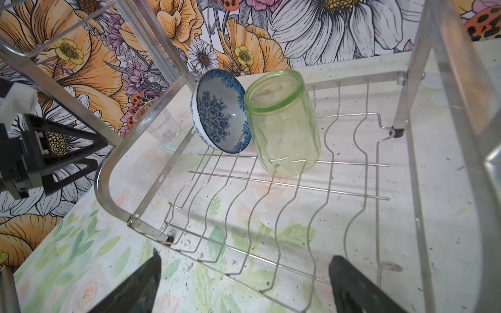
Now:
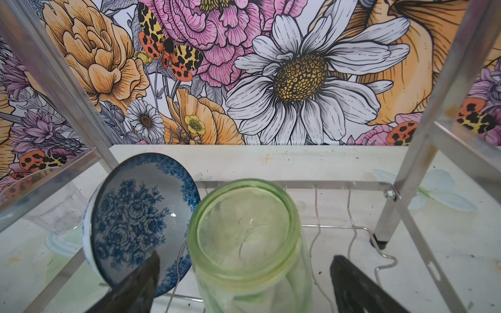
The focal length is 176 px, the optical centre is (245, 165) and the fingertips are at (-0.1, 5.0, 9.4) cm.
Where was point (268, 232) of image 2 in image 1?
[286, 91]
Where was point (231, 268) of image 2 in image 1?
[266, 106]
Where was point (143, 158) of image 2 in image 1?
[214, 73]
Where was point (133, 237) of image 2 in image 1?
[212, 128]
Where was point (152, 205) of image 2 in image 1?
[220, 111]
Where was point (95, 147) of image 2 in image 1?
[184, 72]
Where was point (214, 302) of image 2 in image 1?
[259, 131]
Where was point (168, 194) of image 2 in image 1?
[229, 104]
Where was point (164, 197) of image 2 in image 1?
[227, 105]
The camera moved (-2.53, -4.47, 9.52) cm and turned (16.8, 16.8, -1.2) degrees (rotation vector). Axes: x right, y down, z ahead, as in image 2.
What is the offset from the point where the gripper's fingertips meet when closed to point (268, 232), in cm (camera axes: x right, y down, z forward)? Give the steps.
Match in image 1: (286, 91)
Lens distortion: small, but non-square pixels can throw off triangulation
Estimated depth ≈ 8.9 cm
Right of the camera ≈ 1.2 cm
Down from the camera ≈ 3.2 cm
From the fingertips = (right, down, depth) - fingertips = (1.2, 3.2, 8.9) - (-0.1, 5.0, 9.4) = (1.3, -1.8, -0.5) cm
Between the fingers? no
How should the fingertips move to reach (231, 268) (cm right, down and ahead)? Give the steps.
Match in image 1: (266, 106)
Lens distortion: small, but non-square pixels can throw off triangulation
Estimated depth ≈ 8.0 cm
Right of the camera ≈ -0.6 cm
Down from the camera ≈ 4.4 cm
From the fingertips = (right, down, depth) - fingertips = (-0.6, 4.4, 8.0) - (-0.1, 5.0, 9.4) = (-0.5, -0.6, -1.4) cm
Between the fingers? maybe
